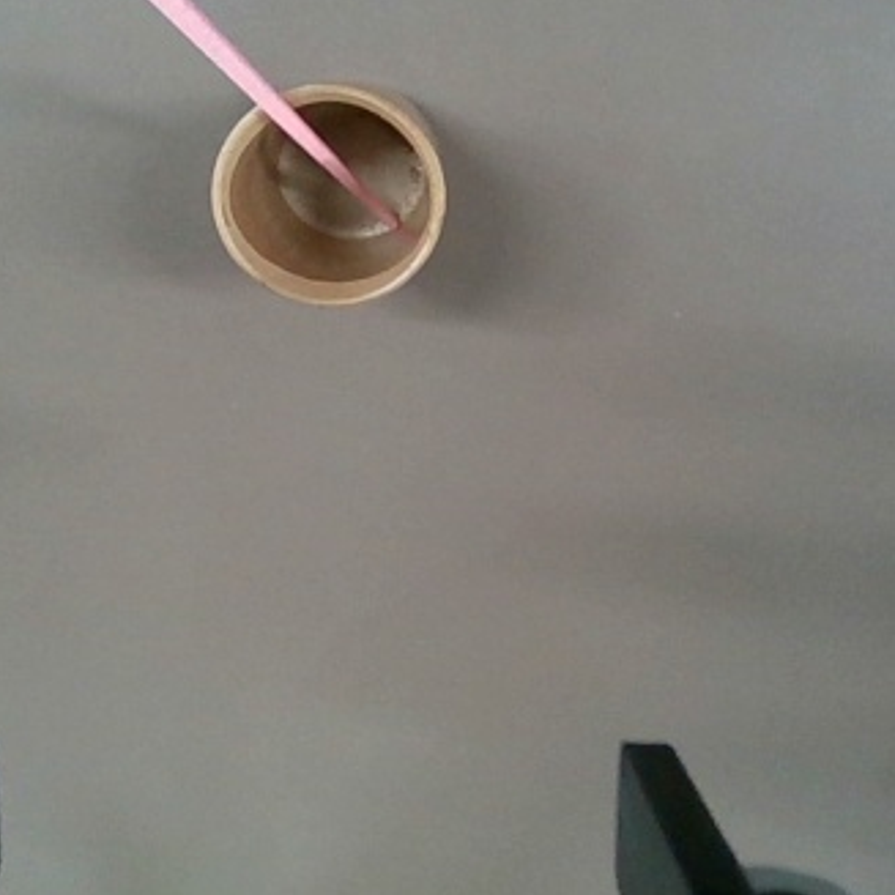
How far must the arm move sideways so the gripper is aligned with the pale-pink chopstick near (269,99)? Answer: left: 26 mm
From the tips of the fingers, how far is it to the tan cup near (329,234)? Answer: ~351 mm
How deep is the pale-pink chopstick near (269,99) relative to the fingertips, in the gripper's pointing direction? Answer: ~204 mm
